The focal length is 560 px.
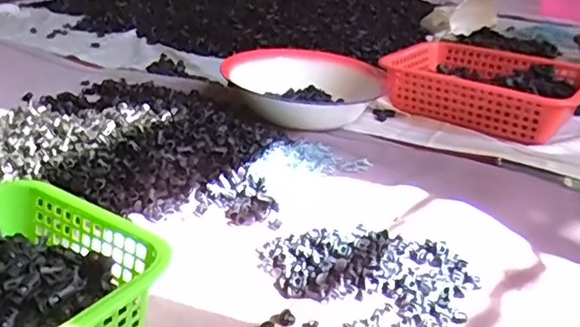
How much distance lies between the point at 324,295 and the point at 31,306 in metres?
0.236

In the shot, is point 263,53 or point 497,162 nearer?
point 497,162

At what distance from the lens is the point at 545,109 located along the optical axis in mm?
813

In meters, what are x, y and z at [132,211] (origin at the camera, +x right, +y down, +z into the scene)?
(-0.177, 0.053, 0.625)

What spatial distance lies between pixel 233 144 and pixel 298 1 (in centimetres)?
76.4

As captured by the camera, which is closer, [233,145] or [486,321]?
[486,321]

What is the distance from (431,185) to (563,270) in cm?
18.9

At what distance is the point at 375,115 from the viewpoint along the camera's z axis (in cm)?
93.5

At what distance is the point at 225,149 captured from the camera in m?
0.715

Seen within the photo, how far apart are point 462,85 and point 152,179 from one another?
1.647 ft

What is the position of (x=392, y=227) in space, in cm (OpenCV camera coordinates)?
(11.1, 6.9, 60.3)

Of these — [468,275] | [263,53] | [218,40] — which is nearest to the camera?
[468,275]

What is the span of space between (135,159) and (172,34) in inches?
31.34

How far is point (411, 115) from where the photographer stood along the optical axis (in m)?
0.939

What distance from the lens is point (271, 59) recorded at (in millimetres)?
976

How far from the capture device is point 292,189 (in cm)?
67.1

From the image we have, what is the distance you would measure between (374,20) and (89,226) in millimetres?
1077

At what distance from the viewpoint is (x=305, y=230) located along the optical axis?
583 millimetres

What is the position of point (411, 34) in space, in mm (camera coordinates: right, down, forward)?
(319, -340, 1468)

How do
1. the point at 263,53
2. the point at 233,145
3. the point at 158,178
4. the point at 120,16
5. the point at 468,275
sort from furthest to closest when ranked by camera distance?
the point at 120,16, the point at 263,53, the point at 233,145, the point at 158,178, the point at 468,275

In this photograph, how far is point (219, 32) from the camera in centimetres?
138.5

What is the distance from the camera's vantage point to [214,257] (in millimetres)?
565
